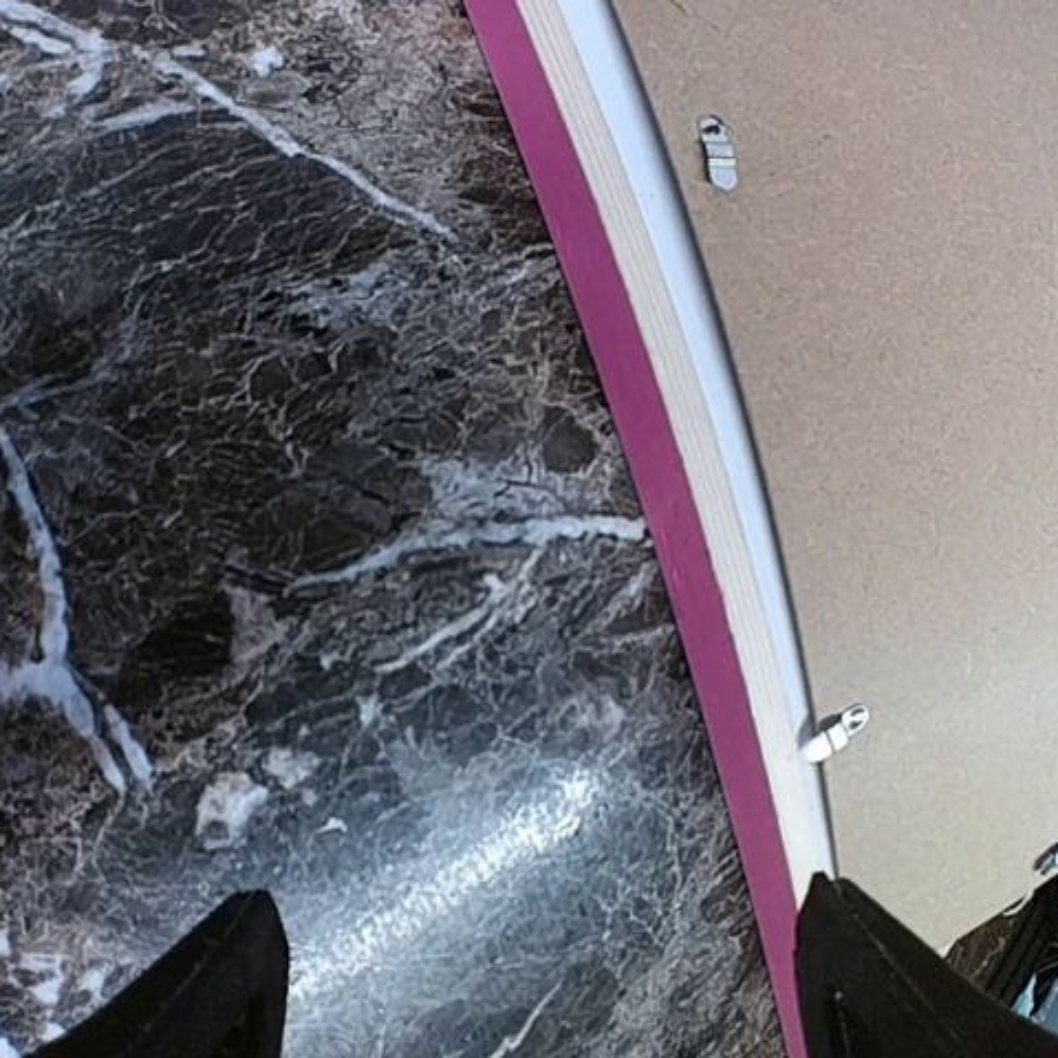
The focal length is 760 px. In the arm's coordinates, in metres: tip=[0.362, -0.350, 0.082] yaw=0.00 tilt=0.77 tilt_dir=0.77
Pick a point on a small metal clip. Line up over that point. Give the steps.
Small metal clip: pixel (717, 144)
Spot straight below the gripper: (360, 820)
Error right in the image ≈ 0.086 m
Error up in the image ≈ 0.166 m
Image right, in the arm's axes = (cos(yaw), sin(yaw)) = (cos(0.00), sin(0.00)) = (1.000, 0.000)
Image up, in the arm's axes = (-sin(yaw), cos(yaw)) = (0.000, 1.000)
Move = error right * image right + error up * image up = 0.086 * (1.000, 0.000) + 0.166 * (0.000, 1.000) = (0.086, 0.166) m
Goal = tip + move = (0.362, -0.350) + (0.086, 0.166) = (0.448, -0.184) m
Distance to move = sqrt(0.086^2 + 0.166^2) = 0.187 m
Already lined up (within 0.02 m)? 0.187 >= 0.02, so no
